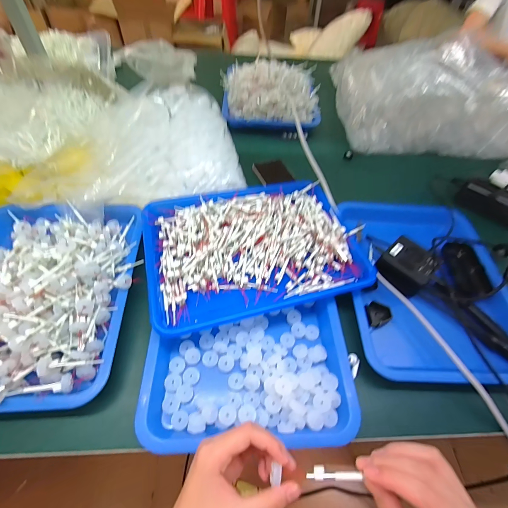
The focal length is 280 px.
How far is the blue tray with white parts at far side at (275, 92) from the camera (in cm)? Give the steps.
Endpoints: (224, 95), (318, 95)
Actual span: about 26.4 cm
Span in pixels = 318 - 224 = 94 px
Depth = focal length * actual span / span in pixels = 280 * 26.4 / 94 = 78.6 cm
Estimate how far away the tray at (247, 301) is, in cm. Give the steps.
Endpoints: (148, 312), (366, 254)
Actual span: about 37.3 cm
Span in pixels = sqrt((366 - 148)^2 + (312 - 254)^2) = 226 px
Depth = focal length * actual span / span in pixels = 280 * 37.3 / 226 = 46.2 cm
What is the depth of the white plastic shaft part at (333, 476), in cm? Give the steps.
Endpoints: (306, 474), (362, 475)
Actual span: about 4.7 cm
Span in pixels = sqrt((362 - 306)^2 + (475 - 474)^2) = 56 px
Depth = focal length * actual span / span in pixels = 280 * 4.7 / 56 = 23.5 cm
